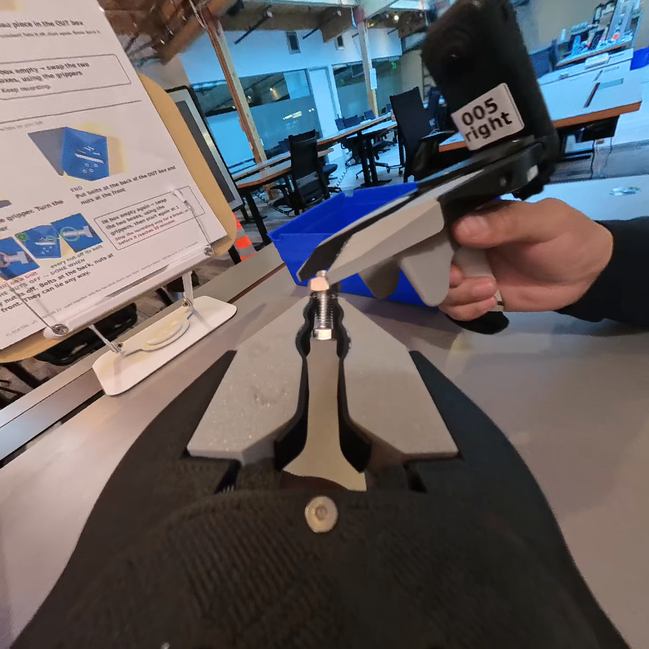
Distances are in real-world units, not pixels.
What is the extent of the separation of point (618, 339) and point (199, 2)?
682.7 cm

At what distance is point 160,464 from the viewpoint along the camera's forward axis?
0.201 feet

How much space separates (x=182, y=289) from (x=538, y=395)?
7.950 ft

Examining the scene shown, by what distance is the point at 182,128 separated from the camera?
1.232 ft

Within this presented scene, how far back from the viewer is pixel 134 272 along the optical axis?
1.130 feet

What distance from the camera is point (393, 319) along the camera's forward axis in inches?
13.66

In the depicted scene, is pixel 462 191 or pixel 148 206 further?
pixel 148 206

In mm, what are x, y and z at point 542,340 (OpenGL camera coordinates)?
(206, -16, -258)

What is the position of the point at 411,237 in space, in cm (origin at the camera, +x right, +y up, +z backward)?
(4.3, 4.3, -13.3)

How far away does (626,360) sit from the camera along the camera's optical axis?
8.70 inches

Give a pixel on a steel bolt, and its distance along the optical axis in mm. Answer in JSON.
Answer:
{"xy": [322, 313], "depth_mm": 135}

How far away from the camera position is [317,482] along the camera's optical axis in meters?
0.212

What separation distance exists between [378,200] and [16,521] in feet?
2.076

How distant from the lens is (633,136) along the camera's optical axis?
2823 mm

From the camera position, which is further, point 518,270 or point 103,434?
point 103,434

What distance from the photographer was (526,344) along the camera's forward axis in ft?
0.851

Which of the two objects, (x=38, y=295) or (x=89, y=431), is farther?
(x=89, y=431)

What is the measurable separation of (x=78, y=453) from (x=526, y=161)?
0.477 metres
